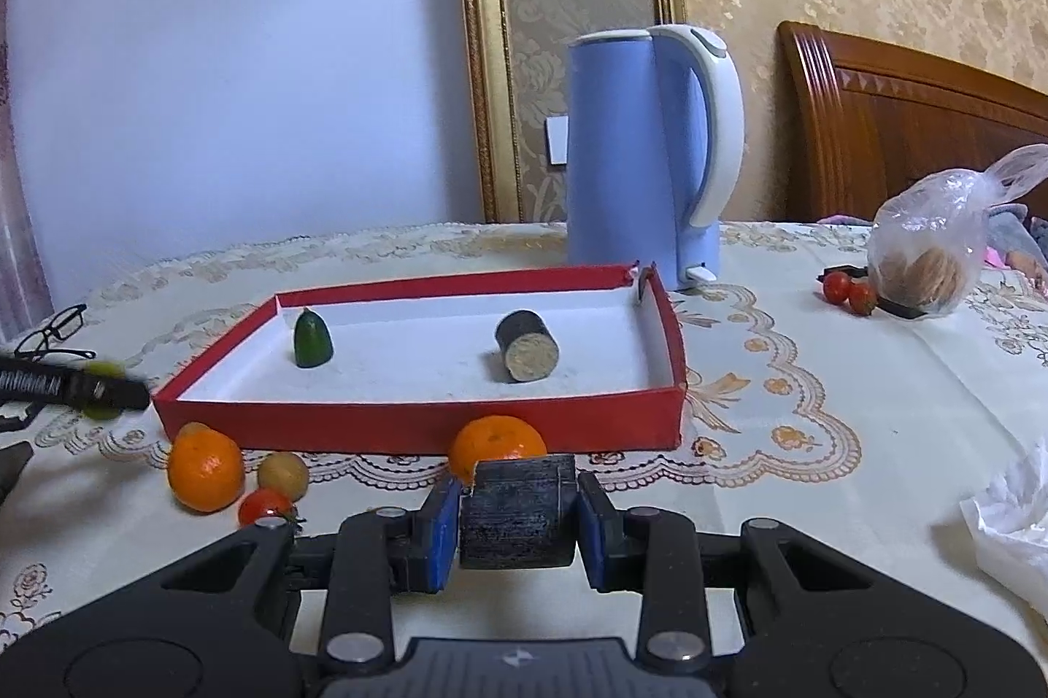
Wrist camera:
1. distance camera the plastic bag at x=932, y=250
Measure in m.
Roughly 0.333 m
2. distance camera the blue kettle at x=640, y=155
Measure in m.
Roughly 0.422 m
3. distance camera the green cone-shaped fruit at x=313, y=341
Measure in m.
Roughly 0.376 m
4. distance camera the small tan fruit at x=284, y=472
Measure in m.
Roughly 0.242 m
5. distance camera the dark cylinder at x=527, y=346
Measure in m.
Roughly 0.324 m
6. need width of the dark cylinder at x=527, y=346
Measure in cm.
Roughly 3.2 cm
